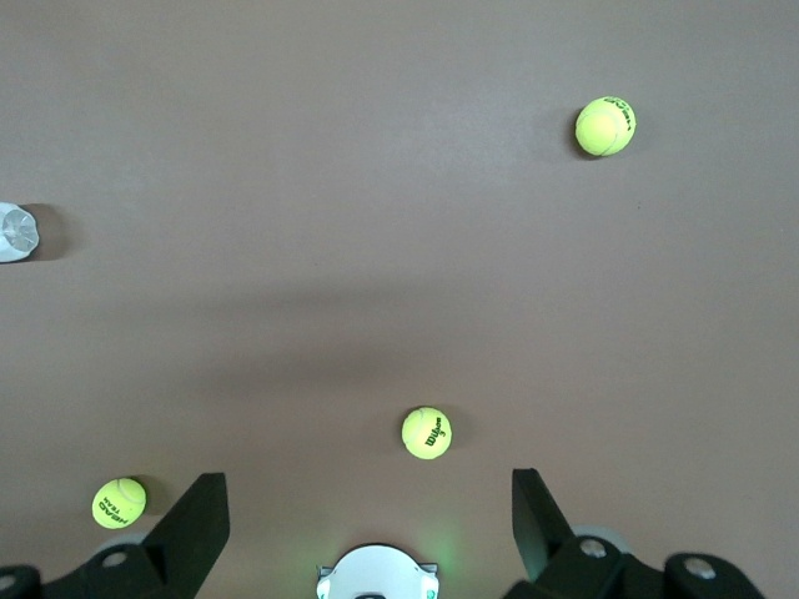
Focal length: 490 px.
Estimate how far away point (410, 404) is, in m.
0.69
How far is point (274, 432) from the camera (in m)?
0.71
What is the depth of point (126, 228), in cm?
65.2
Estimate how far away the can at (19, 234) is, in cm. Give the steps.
True size ≈ 6.8 cm
Edges: (19, 207), (19, 260)
Apparent size = 260 - 207 = 53 px
Depth = focal length × true size / apparent size = 490 × 6.8 / 53 = 62.9 cm
